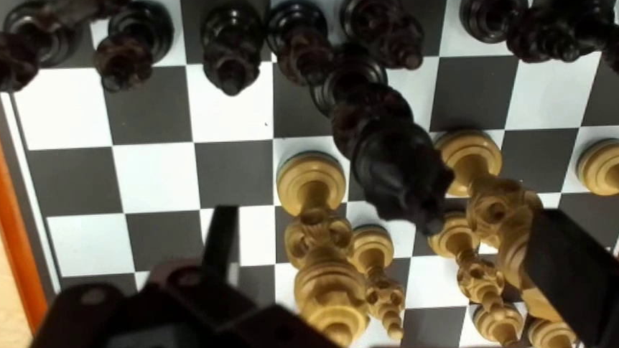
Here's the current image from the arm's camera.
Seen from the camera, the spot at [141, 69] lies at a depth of one hundred eighty-six millimetres.
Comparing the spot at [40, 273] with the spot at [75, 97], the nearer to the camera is the spot at [75, 97].
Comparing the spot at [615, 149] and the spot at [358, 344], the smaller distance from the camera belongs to the spot at [615, 149].
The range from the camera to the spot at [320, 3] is two hundred thirty-one millimetres.
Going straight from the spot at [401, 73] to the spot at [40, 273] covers two hundred twenty millimetres.
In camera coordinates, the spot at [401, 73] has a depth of two hundred fifty-one millimetres.
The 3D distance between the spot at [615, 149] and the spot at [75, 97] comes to two hundred sixty-seven millimetres.
